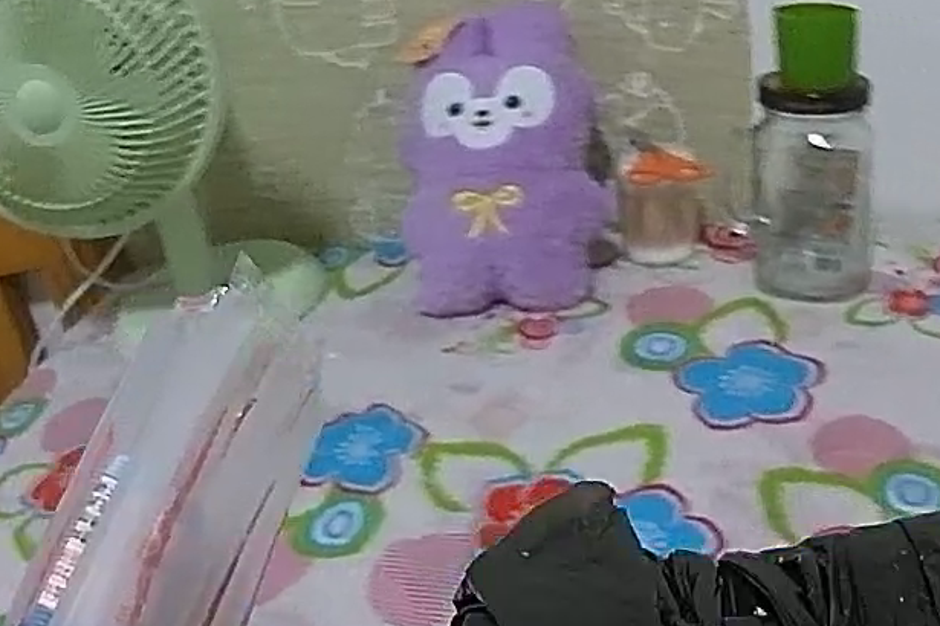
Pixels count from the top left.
* **the purple plush toy breadth:** 123 millimeters.
* **depth to the purple plush toy:** 592 millimeters.
* **distance from the green lid @ column 816, row 35 to the purple plush toy @ column 503, row 214:** 226 millimeters.
